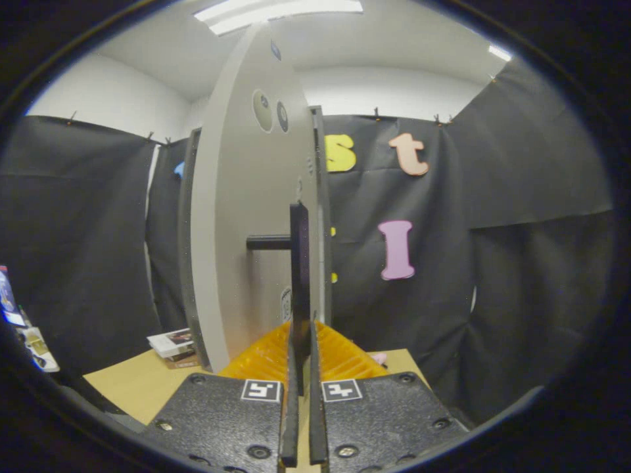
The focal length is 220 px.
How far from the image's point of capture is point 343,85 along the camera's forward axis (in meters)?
1.282

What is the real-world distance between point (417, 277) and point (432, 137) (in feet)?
2.956

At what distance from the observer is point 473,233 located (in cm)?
90.8

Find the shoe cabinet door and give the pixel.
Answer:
[246,217]

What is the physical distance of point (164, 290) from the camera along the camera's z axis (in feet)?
3.192

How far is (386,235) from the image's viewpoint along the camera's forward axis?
3.334ft

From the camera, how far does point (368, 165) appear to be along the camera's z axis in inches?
40.52

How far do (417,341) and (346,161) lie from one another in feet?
3.838

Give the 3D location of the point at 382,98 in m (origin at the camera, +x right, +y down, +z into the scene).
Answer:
(0.523, -1.175, 1.218)

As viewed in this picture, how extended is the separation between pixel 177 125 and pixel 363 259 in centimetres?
210.1

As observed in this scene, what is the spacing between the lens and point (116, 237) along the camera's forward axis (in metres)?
0.773

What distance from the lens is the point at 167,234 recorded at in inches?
39.19

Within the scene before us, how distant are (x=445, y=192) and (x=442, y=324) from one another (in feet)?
2.667

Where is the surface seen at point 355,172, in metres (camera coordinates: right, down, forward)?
(0.208, -0.372, 1.036)

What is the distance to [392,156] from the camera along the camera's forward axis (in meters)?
1.014
